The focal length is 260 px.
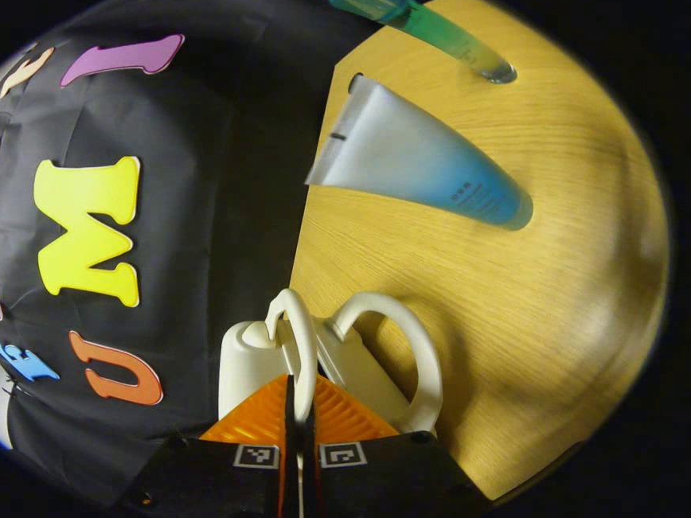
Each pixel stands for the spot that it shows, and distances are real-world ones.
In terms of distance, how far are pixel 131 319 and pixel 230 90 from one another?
61.9 cm

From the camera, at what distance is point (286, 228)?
0.50 meters

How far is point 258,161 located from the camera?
0.43 metres

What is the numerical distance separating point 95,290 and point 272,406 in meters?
0.60

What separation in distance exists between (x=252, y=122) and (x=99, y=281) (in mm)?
522

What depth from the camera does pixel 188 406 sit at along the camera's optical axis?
0.53 metres

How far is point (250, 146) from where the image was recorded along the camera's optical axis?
415 mm

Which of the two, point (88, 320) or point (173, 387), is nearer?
point (88, 320)

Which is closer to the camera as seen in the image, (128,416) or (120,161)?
(120,161)

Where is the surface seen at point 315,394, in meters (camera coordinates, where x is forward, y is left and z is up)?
(0.107, 0.012, -0.075)

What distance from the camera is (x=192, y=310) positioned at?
1.534 feet

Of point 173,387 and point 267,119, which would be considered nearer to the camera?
point 267,119

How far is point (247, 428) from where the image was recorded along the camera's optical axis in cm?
7.2

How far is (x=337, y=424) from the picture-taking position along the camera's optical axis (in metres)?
0.08

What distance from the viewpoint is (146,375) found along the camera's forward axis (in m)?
0.46

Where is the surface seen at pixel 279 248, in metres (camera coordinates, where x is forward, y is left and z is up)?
(0.506, 0.134, 0.025)

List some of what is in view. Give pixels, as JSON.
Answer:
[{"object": "wooden table", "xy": [510, 335]}, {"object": "small white suitcase", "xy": [250, 363]}, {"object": "white-to-blue tube", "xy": [423, 168]}, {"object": "clear teal-green tube", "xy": [423, 21]}]

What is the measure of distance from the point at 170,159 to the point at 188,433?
957 millimetres
